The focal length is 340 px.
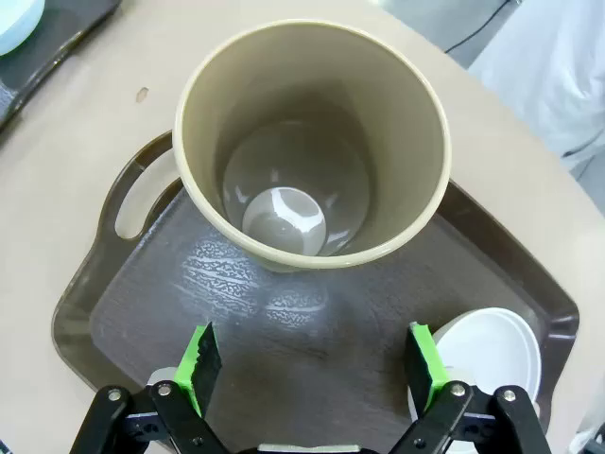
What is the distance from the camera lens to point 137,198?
24.9cm

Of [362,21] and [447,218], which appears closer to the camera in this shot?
[447,218]

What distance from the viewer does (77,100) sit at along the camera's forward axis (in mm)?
256

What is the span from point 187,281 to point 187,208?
54 mm

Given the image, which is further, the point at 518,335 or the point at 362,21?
the point at 362,21

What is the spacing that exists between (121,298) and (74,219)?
80 millimetres

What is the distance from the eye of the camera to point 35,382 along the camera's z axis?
211 mm

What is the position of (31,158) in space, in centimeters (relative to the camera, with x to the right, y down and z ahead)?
(-25.1, -7.0, 24.2)

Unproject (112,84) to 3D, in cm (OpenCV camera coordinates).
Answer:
(-17.6, -13.8, 26.3)

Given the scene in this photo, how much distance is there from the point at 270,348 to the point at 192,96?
7.47 inches

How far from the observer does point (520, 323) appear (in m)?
0.213

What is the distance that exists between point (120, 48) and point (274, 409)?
35.2 cm

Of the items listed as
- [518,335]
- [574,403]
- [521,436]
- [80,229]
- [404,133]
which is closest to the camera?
[521,436]

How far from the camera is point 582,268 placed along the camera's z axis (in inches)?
11.58

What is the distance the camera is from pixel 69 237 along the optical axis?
0.237 meters

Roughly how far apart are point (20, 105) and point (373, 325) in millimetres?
391

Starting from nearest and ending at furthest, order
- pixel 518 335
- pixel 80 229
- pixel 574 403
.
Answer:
pixel 518 335 → pixel 80 229 → pixel 574 403

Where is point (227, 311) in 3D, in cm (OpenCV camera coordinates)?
(-5.5, 5.6, 24.0)

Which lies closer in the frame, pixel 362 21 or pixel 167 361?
pixel 167 361

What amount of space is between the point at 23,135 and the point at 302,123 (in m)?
0.284

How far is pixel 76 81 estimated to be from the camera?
0.850 feet

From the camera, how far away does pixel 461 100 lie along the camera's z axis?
305mm

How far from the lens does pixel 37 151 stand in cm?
24.4
